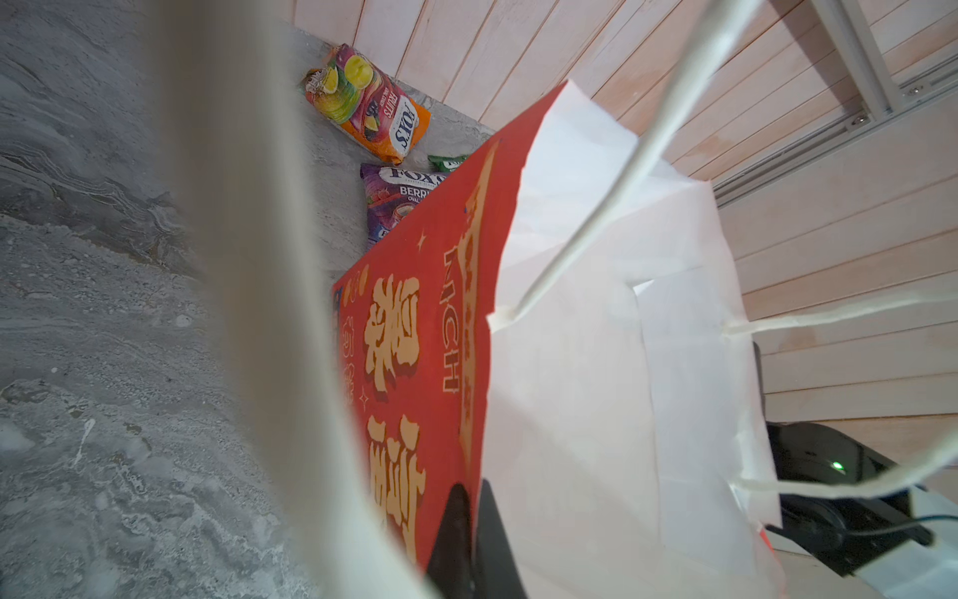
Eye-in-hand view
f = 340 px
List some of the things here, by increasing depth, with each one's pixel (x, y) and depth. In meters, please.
- orange snack bag: [349, 90]; 0.384 m
- purple snack bag: [392, 192]; 0.399 m
- green snack bag: [441, 163]; 0.479 m

